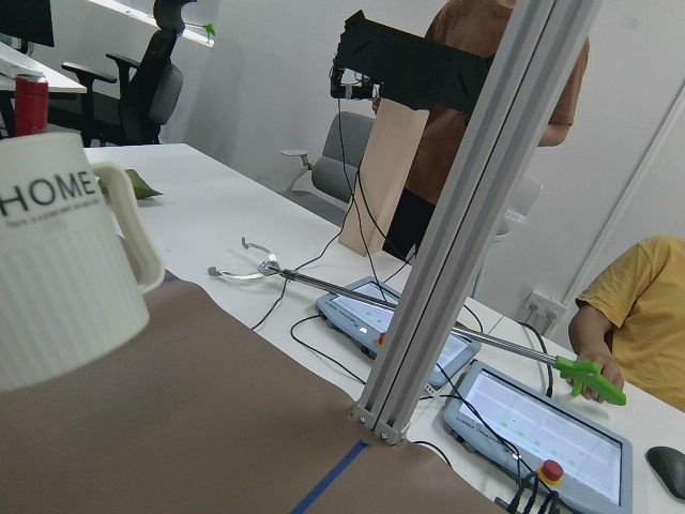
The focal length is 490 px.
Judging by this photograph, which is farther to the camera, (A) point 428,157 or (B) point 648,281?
(A) point 428,157

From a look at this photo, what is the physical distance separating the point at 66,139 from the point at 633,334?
55.24 inches

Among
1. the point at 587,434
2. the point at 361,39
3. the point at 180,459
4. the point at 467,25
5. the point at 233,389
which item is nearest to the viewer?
the point at 180,459

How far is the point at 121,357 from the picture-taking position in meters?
0.613

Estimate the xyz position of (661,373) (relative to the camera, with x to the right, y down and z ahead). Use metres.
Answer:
(0.779, 0.288, 1.207)

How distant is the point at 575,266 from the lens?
2.288 m

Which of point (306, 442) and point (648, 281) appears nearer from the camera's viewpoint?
point (306, 442)

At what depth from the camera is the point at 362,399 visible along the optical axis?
61.0 cm

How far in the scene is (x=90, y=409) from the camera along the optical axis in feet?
1.744

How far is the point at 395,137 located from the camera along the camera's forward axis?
1.200 meters

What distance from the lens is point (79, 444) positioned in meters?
0.491

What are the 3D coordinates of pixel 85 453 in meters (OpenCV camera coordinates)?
(-0.254, 0.195, 0.485)

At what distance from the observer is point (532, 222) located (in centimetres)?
233.8

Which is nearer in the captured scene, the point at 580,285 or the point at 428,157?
the point at 428,157

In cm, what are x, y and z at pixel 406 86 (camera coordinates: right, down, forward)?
(14.5, -39.2, 114.7)

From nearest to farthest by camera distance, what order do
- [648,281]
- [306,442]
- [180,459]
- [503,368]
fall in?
[180,459]
[306,442]
[503,368]
[648,281]

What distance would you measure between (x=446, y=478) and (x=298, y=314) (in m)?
0.482

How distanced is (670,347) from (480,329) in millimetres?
509

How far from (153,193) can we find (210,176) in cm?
28.7

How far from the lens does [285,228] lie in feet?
4.360

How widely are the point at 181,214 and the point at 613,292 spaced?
1159mm

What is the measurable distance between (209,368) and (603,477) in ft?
2.066

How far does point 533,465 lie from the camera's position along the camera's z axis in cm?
75.3
